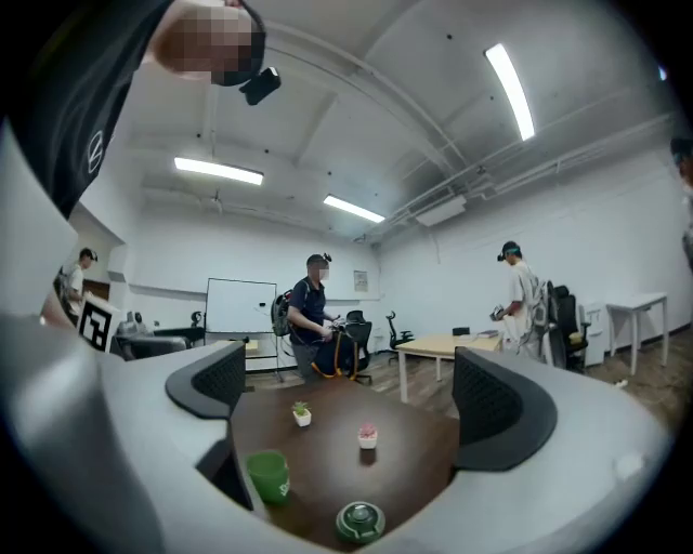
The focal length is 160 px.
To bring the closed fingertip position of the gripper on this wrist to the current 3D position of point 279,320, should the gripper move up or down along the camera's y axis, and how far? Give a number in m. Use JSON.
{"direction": "down", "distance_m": 0.404}

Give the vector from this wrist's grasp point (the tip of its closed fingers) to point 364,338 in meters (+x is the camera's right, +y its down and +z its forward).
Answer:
(0.286, 0.950, 2.196)

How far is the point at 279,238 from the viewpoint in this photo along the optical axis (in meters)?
3.338

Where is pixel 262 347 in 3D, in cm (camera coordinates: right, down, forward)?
(-152.2, 142.2, 264.3)

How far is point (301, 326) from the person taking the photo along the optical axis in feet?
3.918

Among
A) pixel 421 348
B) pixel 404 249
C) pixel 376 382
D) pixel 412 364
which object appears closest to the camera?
pixel 421 348

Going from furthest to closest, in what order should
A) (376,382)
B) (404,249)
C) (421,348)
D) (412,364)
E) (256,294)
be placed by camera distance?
(404,249)
(412,364)
(256,294)
(376,382)
(421,348)

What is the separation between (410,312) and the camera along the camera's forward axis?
368.2cm

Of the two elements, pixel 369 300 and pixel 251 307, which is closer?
pixel 251 307

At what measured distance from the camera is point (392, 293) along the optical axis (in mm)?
4221

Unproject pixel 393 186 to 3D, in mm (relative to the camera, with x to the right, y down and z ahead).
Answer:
(946, -1654, 2932)

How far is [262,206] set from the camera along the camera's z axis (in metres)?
3.011

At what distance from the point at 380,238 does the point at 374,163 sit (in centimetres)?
242.5

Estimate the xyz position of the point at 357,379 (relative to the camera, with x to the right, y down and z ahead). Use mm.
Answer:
(216, 1899, 2531)

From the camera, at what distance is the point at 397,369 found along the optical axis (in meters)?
2.886

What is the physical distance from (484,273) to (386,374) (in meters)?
2.591

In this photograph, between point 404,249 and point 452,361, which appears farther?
point 404,249

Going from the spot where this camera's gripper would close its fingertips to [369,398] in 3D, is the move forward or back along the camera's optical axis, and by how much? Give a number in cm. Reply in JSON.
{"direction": "forward", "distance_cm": 56.5}

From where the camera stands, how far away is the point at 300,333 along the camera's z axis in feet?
4.273

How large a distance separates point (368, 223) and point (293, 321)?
335.8 centimetres

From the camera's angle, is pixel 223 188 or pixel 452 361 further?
pixel 452 361

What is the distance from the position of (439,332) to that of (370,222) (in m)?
2.993

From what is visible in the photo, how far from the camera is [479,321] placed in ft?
7.861

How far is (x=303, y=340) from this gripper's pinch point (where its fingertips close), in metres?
1.327

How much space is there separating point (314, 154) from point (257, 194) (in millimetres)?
1356

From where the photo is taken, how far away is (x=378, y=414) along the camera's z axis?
531 millimetres

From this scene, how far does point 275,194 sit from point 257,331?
2552 millimetres
